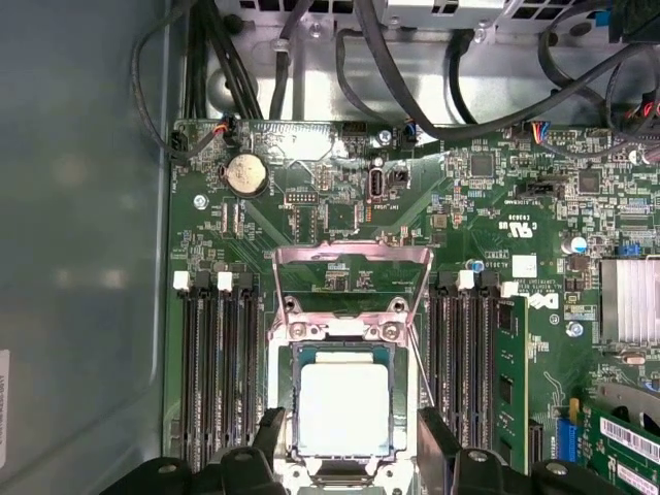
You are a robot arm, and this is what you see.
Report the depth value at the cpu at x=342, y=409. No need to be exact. 202 millimeters
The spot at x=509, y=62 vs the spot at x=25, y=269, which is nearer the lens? the spot at x=25, y=269
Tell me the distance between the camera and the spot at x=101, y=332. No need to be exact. 153 millimeters
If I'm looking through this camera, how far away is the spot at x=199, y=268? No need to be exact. 212 millimeters
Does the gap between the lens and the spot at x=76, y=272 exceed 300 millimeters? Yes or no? no
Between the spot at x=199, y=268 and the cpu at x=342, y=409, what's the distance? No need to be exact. 102 millimeters
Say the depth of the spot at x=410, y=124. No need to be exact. 196 millimeters
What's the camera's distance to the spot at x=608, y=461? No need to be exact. 179 millimeters
